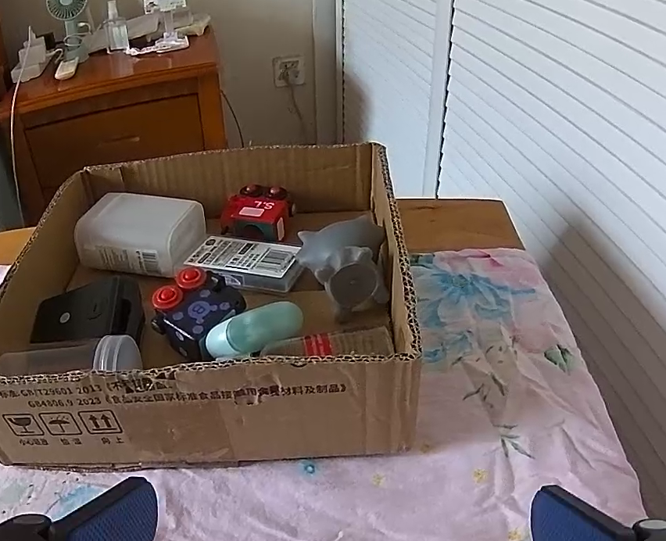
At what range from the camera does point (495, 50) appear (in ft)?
2.129

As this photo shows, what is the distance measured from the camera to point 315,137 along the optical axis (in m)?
1.709

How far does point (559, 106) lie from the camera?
54.5 centimetres

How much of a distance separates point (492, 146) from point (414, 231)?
0.285 metres

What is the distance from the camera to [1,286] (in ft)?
1.082

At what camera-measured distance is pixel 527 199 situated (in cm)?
64.4

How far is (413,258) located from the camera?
450 millimetres

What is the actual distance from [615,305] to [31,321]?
1.608 feet

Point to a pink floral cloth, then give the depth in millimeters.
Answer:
[366,518], 278 millimeters

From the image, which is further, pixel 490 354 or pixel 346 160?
pixel 346 160

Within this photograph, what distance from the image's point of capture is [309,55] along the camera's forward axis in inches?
61.36

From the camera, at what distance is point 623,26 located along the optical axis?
419 millimetres

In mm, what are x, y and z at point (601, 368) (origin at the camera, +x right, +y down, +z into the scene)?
(269, 92, 534)

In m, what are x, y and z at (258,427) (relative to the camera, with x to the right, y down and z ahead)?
(-0.038, 0.078, 0.285)

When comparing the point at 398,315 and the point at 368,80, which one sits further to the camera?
the point at 368,80

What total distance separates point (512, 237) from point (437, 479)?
0.255 metres

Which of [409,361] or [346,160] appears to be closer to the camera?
[409,361]

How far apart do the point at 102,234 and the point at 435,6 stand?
0.643m

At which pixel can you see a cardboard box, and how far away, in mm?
(178, 422), 280 mm
